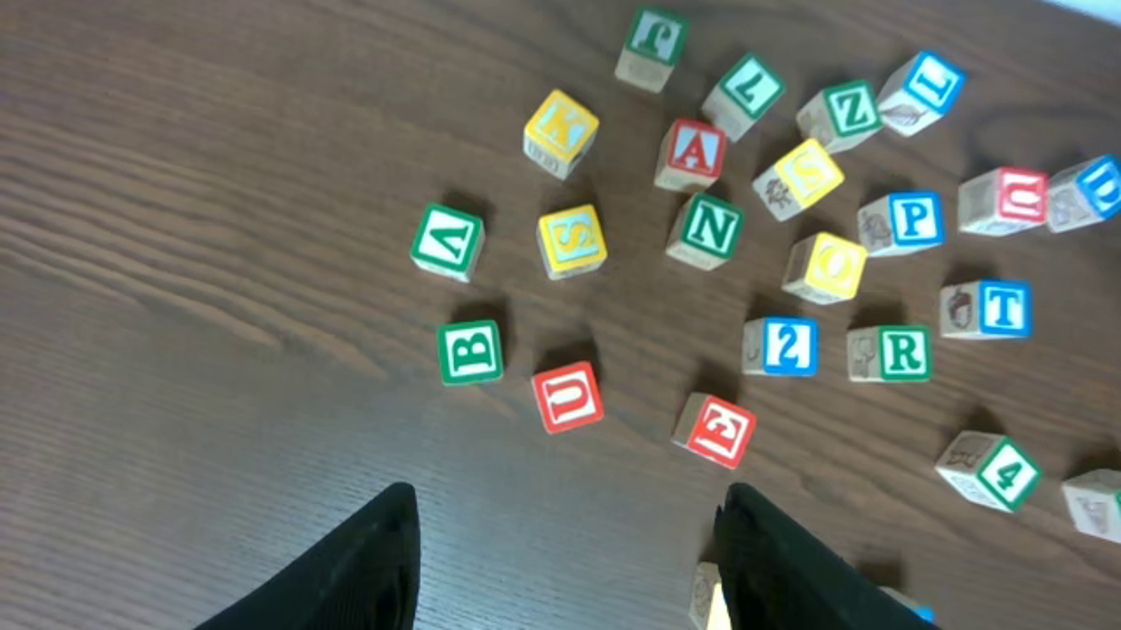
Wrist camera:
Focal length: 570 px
For a 7.6 centimeters opening, is the yellow cube at pixel (563, 128) narrow enough?
Yes

For a 4.9 centimeters opening, is the red-lettered cube at pixel (566, 391) narrow enough?
Yes

The yellow block at pixel (808, 168) to the red-lettered cube at pixel (566, 391), how far? Answer in cm. Reply in plain English.
Just about 18.0 centimeters.

